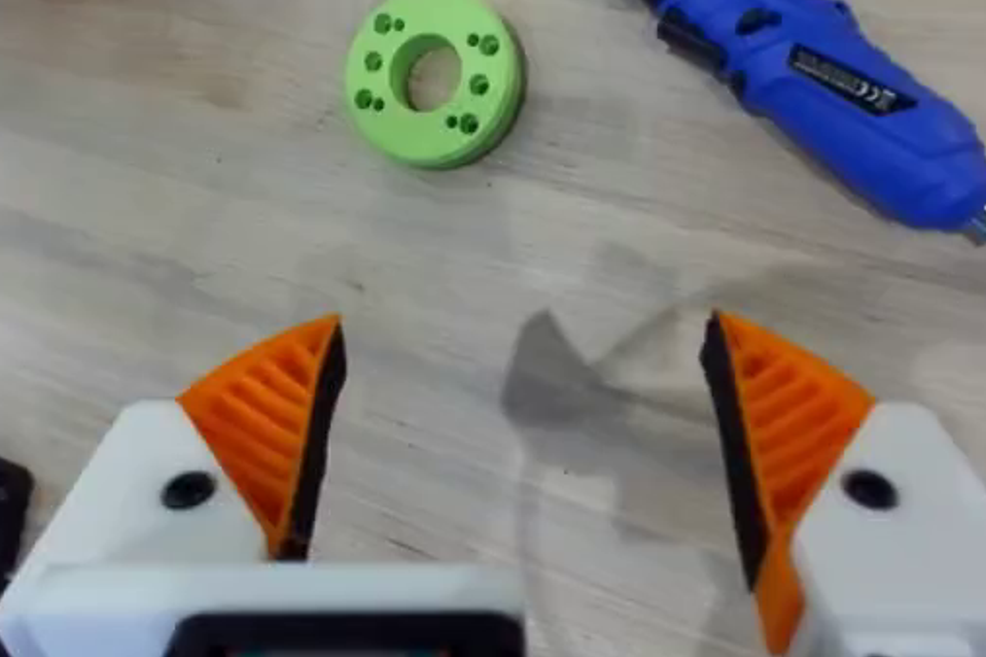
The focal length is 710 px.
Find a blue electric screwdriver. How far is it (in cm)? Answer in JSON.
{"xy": [755, 26], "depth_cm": 29.2}
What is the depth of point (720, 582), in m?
0.34
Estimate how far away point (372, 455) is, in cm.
38.0
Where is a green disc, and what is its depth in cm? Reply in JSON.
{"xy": [430, 18], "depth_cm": 34.7}
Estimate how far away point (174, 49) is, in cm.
40.8
